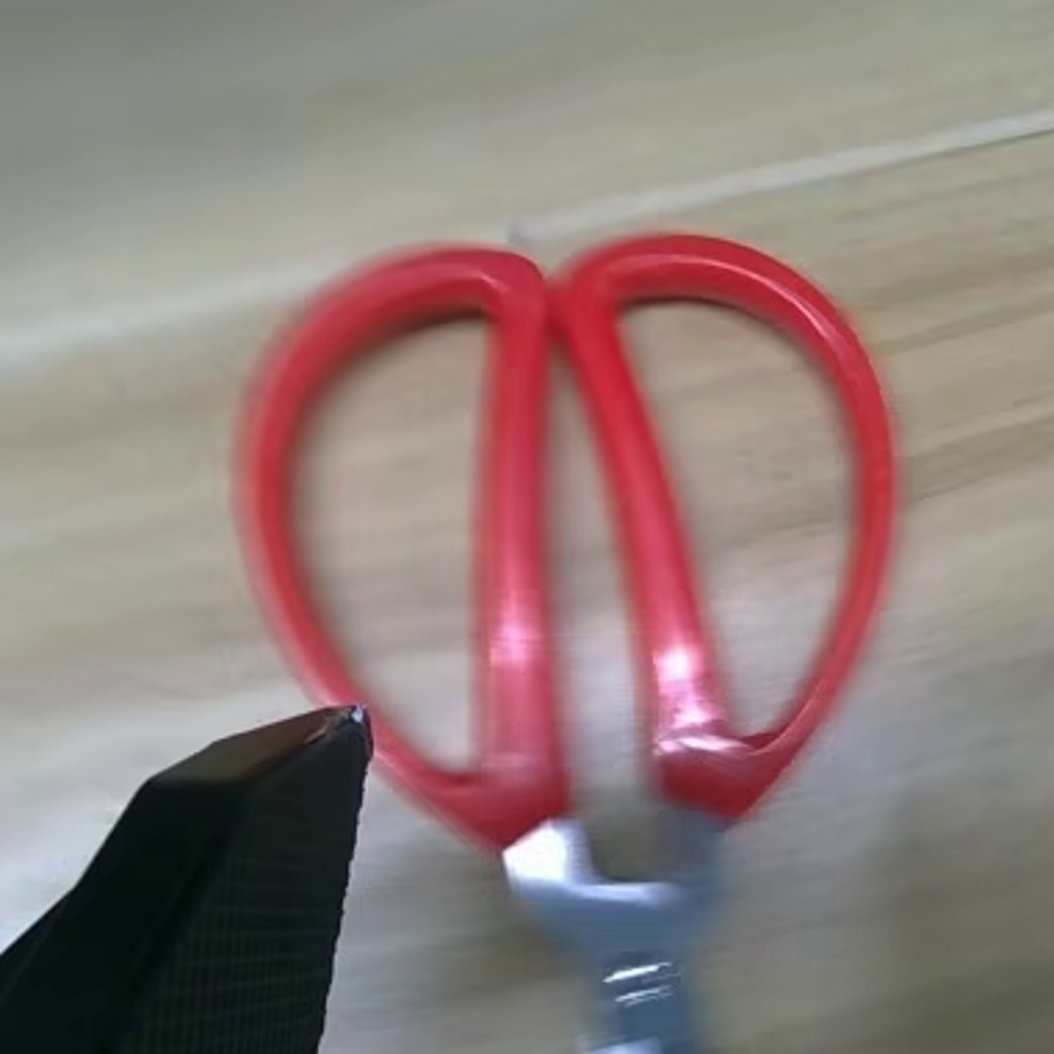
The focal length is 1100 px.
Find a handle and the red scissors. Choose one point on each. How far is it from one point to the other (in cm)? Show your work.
Handle: pixel (717, 770), depth ~ 14.5 cm
Red scissors: pixel (632, 930), depth ~ 14.4 cm
Gap in the image plane ~ 2.4 cm
Depth gap = 14.5 - 14.4 = 0.1 cm
Straight-line distance = sqrt(gap in the image plane**2 + depth gap**2) = sqrt(2.4**2 + 0.1**2) = 2.4 cm
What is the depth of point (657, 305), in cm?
16.6
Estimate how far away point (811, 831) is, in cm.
14.8
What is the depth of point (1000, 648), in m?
0.154
